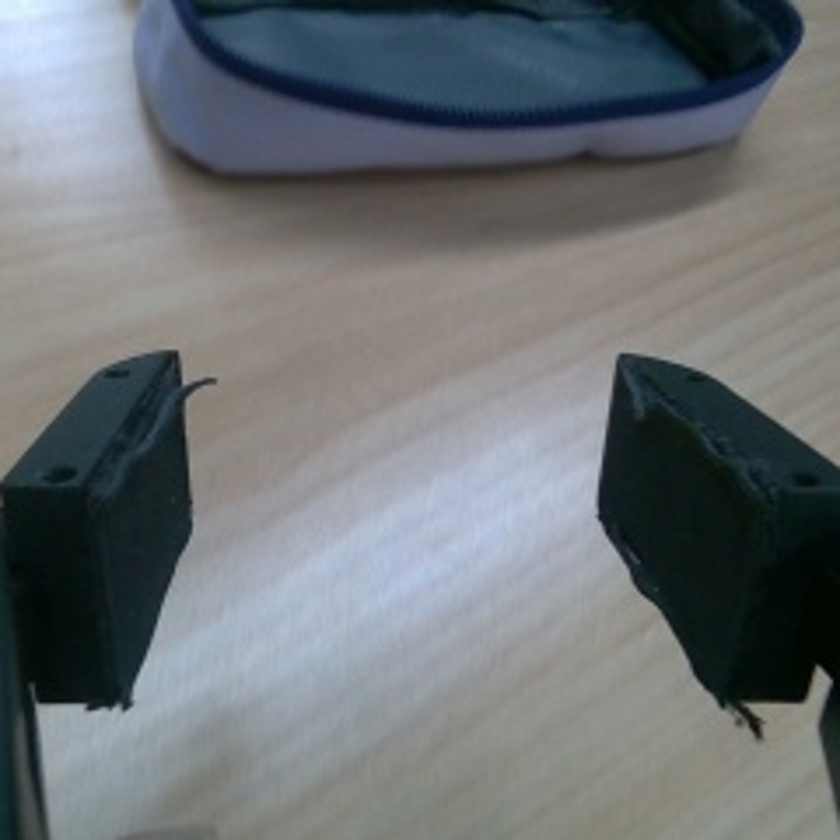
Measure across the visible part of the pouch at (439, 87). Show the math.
True size ≈ 20.1 cm
Edges: (141, 87), (771, 87)
Size in the image = 771 - 141 = 630 px
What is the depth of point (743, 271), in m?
0.240
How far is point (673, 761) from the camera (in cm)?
14.9
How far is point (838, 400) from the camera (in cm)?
21.2
